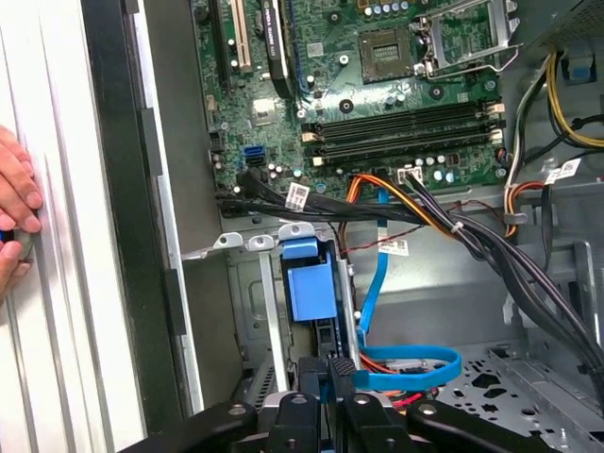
farther object (the spot at pixel (27,300) | the spot at pixel (528,335)): the spot at pixel (27,300)
distance from camera to the spot at pixel (109,15): 0.168 m
the spot at pixel (26,356) depth value: 0.369 m
